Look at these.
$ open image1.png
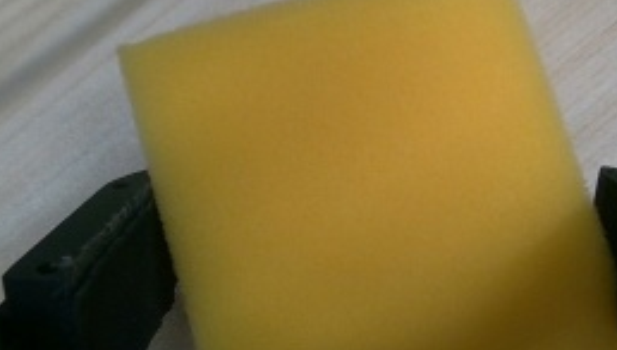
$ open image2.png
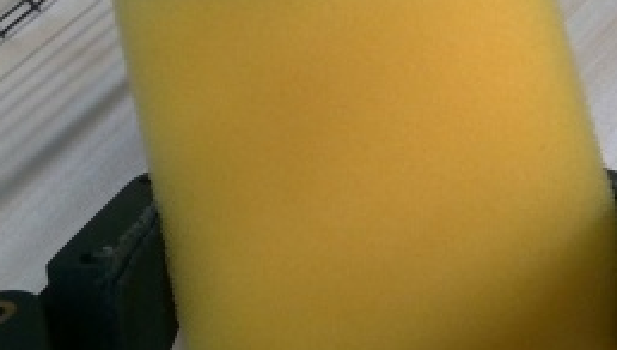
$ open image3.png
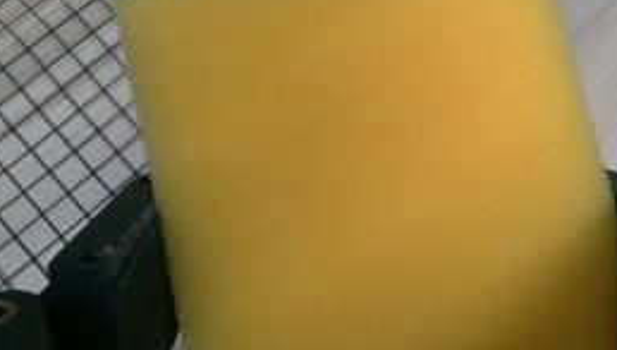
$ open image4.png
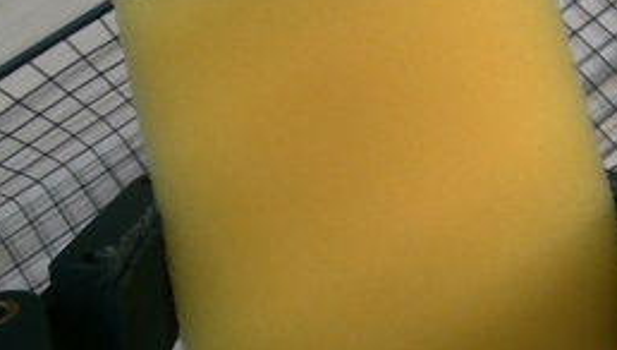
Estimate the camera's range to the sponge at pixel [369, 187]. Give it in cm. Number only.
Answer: 7.6
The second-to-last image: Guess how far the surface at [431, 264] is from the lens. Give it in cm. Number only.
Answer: 7.4
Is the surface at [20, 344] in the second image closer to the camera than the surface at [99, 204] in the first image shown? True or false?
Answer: True.
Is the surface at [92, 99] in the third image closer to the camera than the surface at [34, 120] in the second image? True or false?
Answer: False.
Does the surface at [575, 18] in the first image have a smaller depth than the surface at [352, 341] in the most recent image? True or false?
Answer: False.
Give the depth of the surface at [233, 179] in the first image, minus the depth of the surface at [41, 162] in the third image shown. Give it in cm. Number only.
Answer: -14.5
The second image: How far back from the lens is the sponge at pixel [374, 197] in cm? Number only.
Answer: 7.4
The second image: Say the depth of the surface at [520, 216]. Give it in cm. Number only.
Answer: 7.5
